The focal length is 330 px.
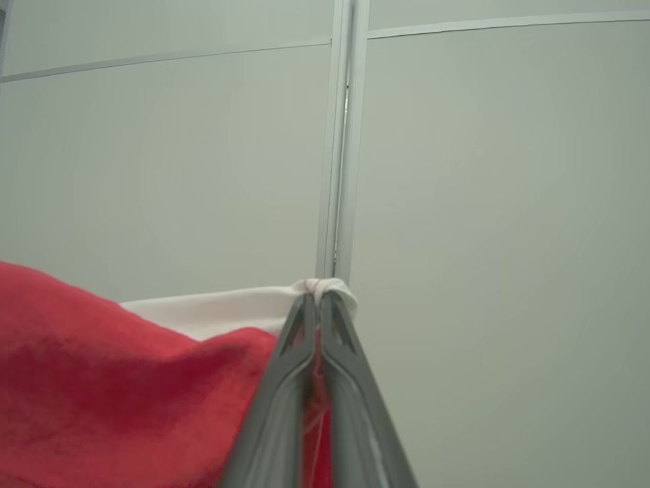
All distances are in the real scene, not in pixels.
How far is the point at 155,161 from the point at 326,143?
40.4 centimetres

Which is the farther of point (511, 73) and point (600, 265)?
point (511, 73)

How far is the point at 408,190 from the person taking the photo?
658mm

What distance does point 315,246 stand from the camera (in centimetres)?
67.8

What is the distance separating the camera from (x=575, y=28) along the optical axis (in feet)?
2.022

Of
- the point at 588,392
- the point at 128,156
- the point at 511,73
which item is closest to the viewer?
the point at 588,392

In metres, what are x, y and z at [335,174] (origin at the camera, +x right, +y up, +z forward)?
(0.019, 0.138, 0.678)

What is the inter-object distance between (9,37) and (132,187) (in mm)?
577

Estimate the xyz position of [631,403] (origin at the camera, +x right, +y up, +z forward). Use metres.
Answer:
(0.522, -0.271, 0.547)

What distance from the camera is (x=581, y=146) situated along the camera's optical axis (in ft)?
1.970

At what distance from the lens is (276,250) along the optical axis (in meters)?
0.693

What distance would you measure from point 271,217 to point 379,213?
0.221 metres

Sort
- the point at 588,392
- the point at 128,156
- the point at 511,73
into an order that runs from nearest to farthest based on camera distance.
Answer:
1. the point at 588,392
2. the point at 511,73
3. the point at 128,156

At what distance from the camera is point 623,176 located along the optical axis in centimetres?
58.0

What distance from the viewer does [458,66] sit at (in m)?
0.658

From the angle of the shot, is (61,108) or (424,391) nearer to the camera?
(424,391)

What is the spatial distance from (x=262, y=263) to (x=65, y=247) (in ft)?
1.754

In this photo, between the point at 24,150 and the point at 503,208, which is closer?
the point at 503,208

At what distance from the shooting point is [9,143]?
34.31 inches

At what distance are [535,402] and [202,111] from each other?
2.895 feet

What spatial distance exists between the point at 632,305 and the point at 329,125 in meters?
0.628

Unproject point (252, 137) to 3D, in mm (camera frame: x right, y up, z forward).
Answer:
(-156, 226, 721)

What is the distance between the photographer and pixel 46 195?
829mm
